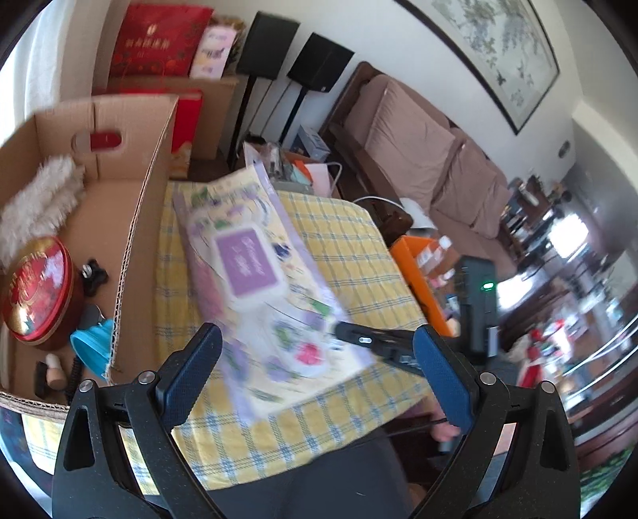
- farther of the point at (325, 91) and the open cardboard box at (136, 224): the point at (325, 91)
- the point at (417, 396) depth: 27.9 cm
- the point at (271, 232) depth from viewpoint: 28.6 cm
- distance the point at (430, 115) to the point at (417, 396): 119.9 cm
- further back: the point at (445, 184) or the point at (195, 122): the point at (445, 184)
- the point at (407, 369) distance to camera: 14.9 cm
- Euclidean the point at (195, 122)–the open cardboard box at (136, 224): 51.2 cm
